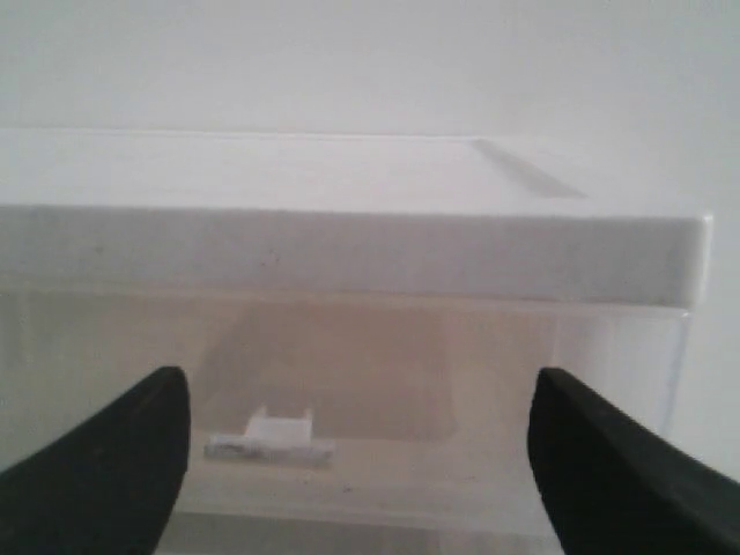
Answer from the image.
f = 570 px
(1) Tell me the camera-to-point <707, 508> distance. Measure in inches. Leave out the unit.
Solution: 2.8
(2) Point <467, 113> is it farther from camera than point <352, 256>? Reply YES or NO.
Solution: YES
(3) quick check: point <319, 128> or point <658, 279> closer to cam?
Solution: point <658, 279>
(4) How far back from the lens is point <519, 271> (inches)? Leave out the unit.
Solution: 4.6
